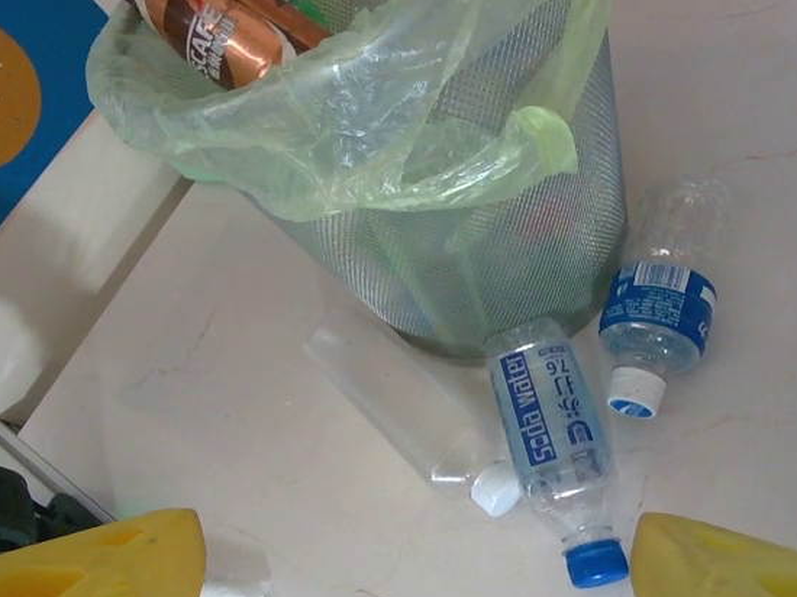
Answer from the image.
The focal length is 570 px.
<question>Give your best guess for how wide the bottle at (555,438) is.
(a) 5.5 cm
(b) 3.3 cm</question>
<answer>(a)</answer>
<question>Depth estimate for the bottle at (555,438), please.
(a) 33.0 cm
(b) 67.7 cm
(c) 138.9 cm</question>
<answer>(a)</answer>
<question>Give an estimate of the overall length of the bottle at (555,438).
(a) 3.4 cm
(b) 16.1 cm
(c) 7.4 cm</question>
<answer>(b)</answer>
